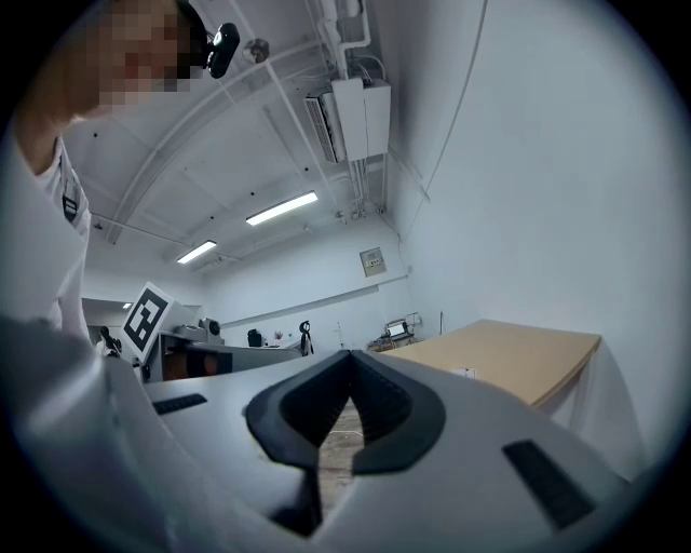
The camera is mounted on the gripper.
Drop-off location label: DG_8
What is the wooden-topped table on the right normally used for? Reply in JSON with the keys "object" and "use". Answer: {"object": "table", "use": "holding things or working on"}
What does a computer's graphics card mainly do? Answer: It processes and produces the images shown on the screen.
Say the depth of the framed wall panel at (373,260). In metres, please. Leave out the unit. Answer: 3.46
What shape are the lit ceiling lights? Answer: Long, thin rectangles
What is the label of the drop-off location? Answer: DG_8
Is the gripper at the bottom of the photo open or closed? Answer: The gripper's tips are together, so it is closed or very nearly closed.
